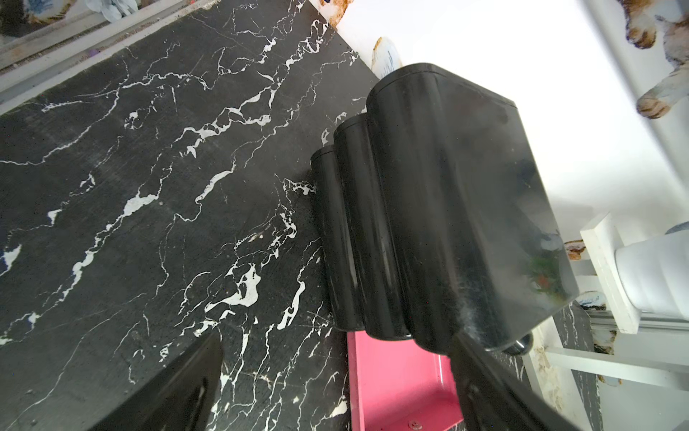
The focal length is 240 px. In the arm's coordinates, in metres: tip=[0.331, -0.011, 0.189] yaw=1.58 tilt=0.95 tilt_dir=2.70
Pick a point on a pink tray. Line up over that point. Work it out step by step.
Pink tray: pixel (403, 391)
Spot straight below the gripper: (244, 322)
Gap right in the image ≈ 0.198 m
Gap up in the image ≈ -0.080 m
Image right, in the arm's axes = (cos(yaw), sin(yaw)) = (cos(1.58), sin(1.58)) = (-0.009, 1.000)
Image up, in the arm's axes = (-sin(yaw), cos(yaw)) = (-1.000, -0.009)
Move = gap right × image right + gap up × image up = 0.198 × (-0.009, 1.000) + (-0.080) × (-1.000, -0.009) = (0.078, 0.199) m
Target = tip + move = (0.331, -0.011) + (0.078, 0.199) = (0.409, 0.188) m
Distance to move = √(0.078² + 0.199²) = 0.214 m
Lined up before moving (within 0.02 m)? 0.214 ≥ 0.02, so no
